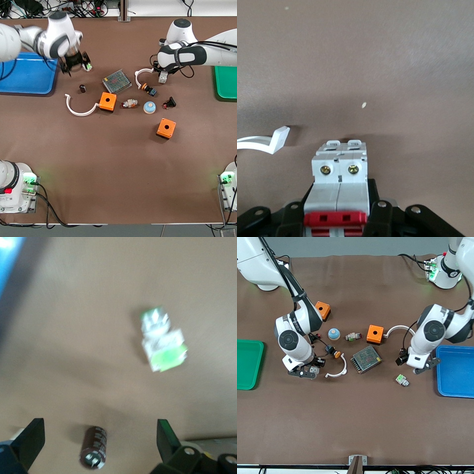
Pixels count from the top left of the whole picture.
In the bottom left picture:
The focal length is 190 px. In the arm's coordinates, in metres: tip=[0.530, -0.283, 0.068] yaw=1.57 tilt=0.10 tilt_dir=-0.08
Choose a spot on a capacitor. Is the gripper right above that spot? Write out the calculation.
Capacitor: pixel (94, 448)
Spot straight below the gripper: (104, 395)
Offset right in the picture ~ -0.011 m
Offset up in the picture ~ -0.048 m
Picture right, in the arm's axes = (cos(yaw), sin(yaw)) = (cos(1.57), sin(1.57)) = (0.001, 1.000)
Picture up, in the arm's axes = (-sin(yaw), cos(yaw)) = (-1.000, 0.001)
Move = offset right * picture right + offset up * picture up = -0.011 * (0.001, 1.000) + (-0.048) * (-1.000, 0.001) = (0.048, -0.011) m
Goal = tip + move = (0.530, -0.283) + (0.048, -0.011) = (0.578, -0.294) m
Length of the move = sqrt(0.048**2 + (-0.011)**2) = 0.049 m
Lined up (within 0.02 m)? 0.049 >= 0.02, so no
